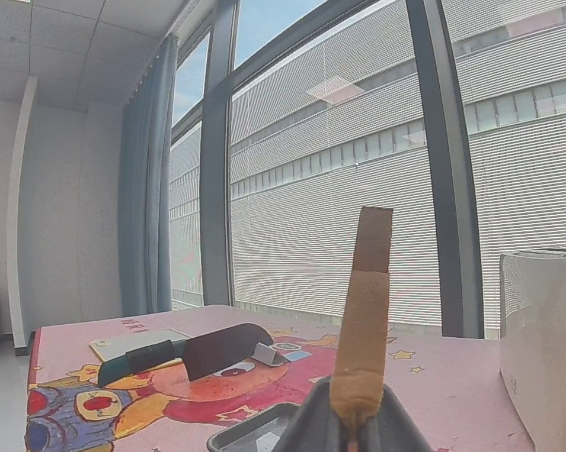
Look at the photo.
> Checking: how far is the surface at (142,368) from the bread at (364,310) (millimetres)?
383 mm
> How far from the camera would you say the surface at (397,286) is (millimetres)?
971 mm
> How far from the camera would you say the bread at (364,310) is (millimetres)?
85 mm
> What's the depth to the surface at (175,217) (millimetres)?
2553 mm
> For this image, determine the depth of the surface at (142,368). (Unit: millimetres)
368 mm
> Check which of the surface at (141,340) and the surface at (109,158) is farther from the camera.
The surface at (109,158)
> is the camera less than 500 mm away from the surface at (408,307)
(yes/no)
No
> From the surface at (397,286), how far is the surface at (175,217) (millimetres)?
2049 mm
